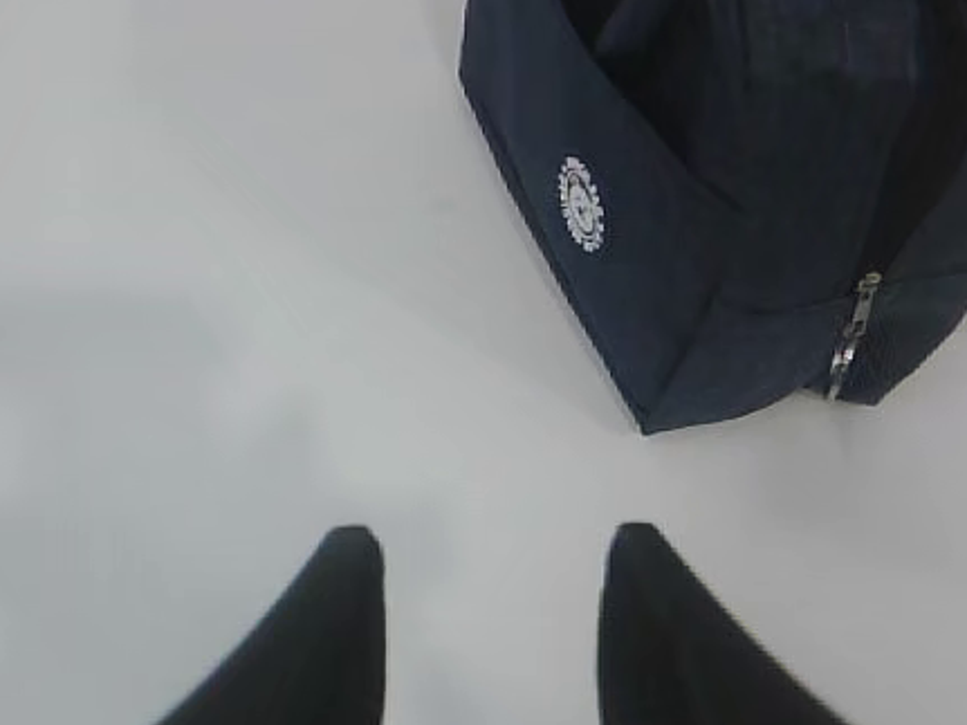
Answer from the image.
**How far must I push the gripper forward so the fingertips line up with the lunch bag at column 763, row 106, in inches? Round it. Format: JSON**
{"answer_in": 6}

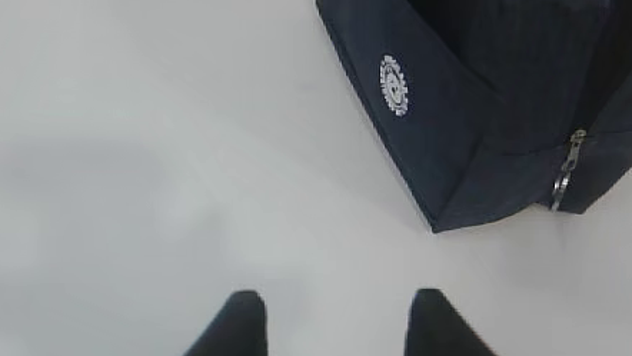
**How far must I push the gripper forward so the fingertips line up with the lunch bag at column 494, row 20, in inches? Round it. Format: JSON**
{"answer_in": 7}

